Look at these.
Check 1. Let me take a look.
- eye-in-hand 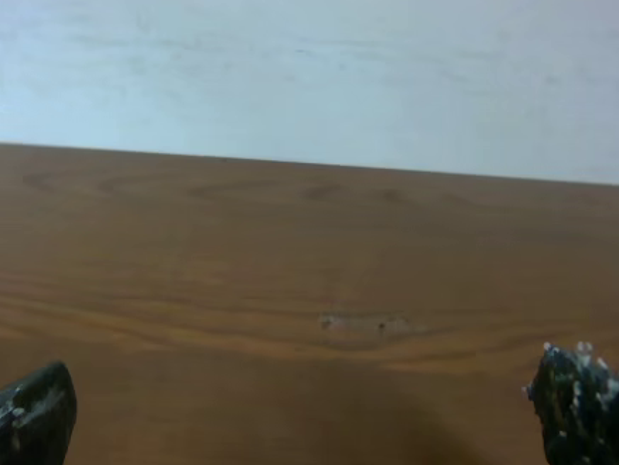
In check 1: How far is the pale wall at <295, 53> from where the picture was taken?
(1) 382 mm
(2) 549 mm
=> (2)
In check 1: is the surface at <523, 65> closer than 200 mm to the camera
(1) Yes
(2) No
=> (2)
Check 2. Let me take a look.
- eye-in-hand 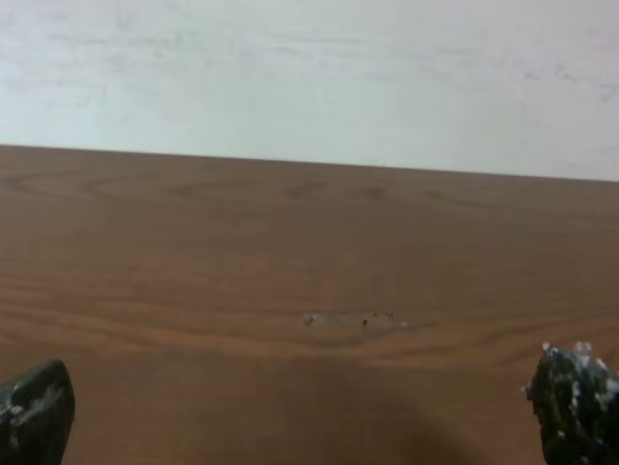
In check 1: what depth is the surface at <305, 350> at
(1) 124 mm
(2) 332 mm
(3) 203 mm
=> (2)
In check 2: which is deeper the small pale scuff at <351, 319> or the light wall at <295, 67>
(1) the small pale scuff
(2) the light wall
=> (2)
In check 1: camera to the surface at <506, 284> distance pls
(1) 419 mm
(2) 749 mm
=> (1)
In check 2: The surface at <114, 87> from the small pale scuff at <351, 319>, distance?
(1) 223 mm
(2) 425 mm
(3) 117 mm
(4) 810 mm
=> (2)
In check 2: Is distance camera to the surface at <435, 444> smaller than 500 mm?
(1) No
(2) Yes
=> (2)
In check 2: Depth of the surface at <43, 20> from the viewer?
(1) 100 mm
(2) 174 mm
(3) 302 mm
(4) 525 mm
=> (4)
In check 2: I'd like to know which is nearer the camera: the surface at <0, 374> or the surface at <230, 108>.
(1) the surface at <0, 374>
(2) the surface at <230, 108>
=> (1)
